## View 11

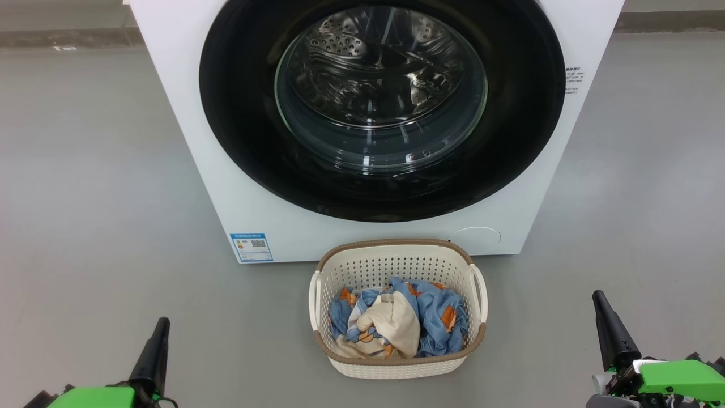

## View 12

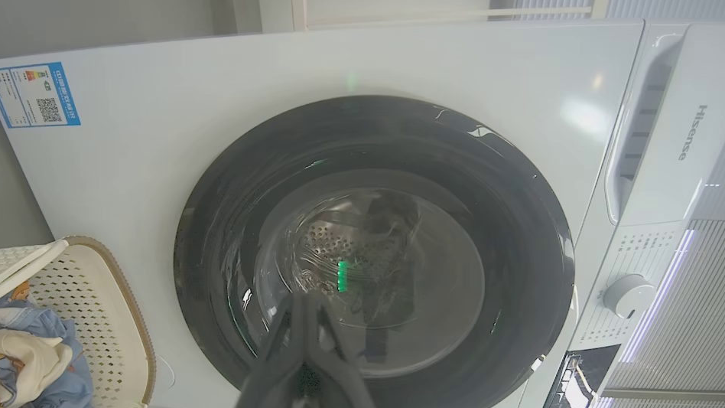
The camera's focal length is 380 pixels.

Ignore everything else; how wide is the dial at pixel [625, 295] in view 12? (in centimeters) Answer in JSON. {"answer_cm": 5.0}
